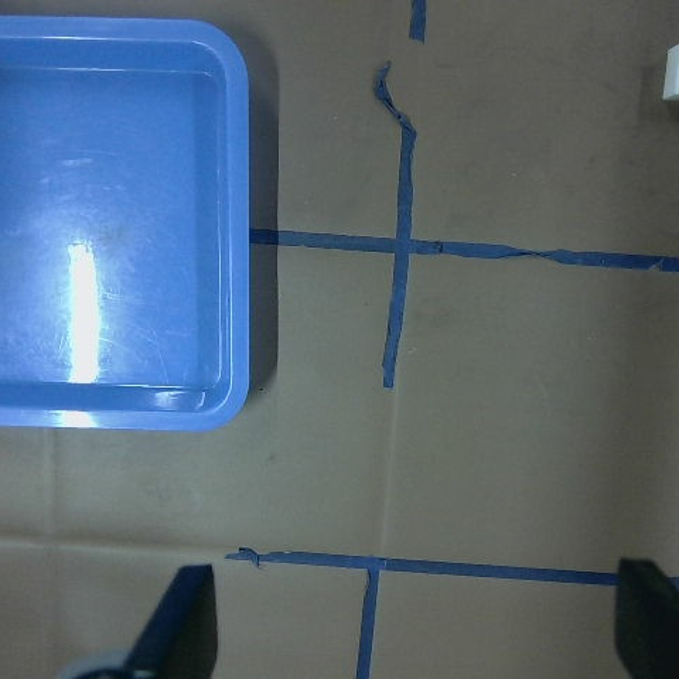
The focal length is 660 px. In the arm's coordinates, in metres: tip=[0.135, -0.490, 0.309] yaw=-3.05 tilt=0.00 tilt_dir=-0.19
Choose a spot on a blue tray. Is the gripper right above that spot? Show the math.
Blue tray: at (79, 144)
Going straight down, the gripper lands at: (382, 371)
Offset right in the picture: about -0.204 m
Offset up in the picture: about 0.162 m
Picture right, in the arm's axes = (cos(yaw), sin(yaw)) = (cos(-3.05), sin(-3.05)) = (-0.996, -0.091)
Picture up, in the arm's axes = (-sin(yaw), cos(yaw)) = (0.091, -0.996)
Move = offset right * picture right + offset up * picture up = -0.204 * (-0.996, -0.091) + 0.162 * (0.091, -0.996) = (0.218, -0.143) m
Goal = tip + move = (0.135, -0.490) + (0.218, -0.143) = (0.353, -0.633) m
Distance to move = sqrt(0.218^2 + (-0.143)^2) = 0.261 m
Lined up (within 0.02 m)? 0.261 >= 0.02, so no
